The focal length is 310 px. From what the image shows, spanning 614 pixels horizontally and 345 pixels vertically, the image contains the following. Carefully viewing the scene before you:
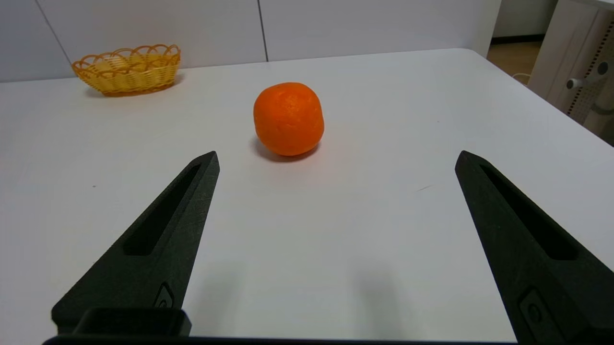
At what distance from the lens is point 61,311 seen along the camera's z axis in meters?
0.061

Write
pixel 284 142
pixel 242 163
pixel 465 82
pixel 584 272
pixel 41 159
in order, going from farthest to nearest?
pixel 465 82, pixel 41 159, pixel 242 163, pixel 284 142, pixel 584 272

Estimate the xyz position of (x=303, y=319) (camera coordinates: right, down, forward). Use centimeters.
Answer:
(-0.4, 9.5, 20.2)

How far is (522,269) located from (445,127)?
13.06 inches

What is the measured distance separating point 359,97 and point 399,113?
75 mm

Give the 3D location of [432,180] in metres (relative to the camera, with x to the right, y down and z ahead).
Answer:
(0.120, 0.006, 0.303)

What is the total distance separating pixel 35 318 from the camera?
0.218m

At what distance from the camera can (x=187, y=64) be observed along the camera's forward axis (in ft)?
2.046

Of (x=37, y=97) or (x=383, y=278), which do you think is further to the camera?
(x=37, y=97)

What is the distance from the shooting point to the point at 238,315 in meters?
0.208

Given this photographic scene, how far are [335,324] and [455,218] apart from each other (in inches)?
5.41

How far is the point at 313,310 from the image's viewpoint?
0.677 ft

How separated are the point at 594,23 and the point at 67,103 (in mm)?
1421

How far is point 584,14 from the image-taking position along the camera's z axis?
1002 mm

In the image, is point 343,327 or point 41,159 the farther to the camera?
point 41,159

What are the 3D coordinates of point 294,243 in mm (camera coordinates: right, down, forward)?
(-12, 56, 253)

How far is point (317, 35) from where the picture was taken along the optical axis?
0.589 metres

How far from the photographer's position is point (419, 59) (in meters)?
0.567

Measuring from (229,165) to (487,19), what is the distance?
550mm

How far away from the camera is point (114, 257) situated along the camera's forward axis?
7.3 cm

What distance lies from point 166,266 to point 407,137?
0.334 meters

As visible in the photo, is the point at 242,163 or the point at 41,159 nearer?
the point at 242,163

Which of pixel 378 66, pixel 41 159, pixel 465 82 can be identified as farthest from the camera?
pixel 378 66
